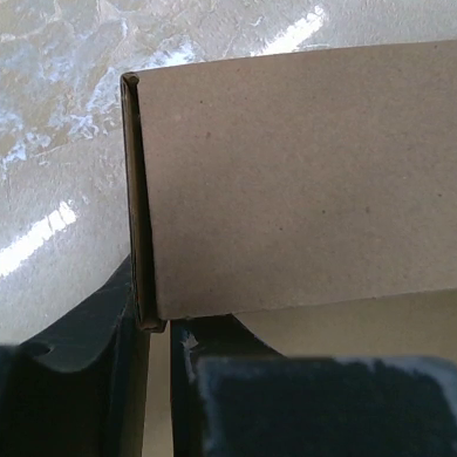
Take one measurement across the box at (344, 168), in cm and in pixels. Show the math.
Actual size ≈ 4.9 cm
Opposite edges: (332, 50), (359, 298)
Size in pixels = √((359 − 332)² + (298 − 50)²) = 249 px
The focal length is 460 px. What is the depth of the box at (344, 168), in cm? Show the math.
Depth = focal length × actual size / size in pixels = 460 × 4.9 / 249 = 9.1 cm
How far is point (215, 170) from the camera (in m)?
0.088
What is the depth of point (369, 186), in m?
0.086
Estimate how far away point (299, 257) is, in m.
0.084
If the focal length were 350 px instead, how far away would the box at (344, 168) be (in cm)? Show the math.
Depth = focal length × actual size / size in pixels = 350 × 4.9 / 249 = 6.9 cm
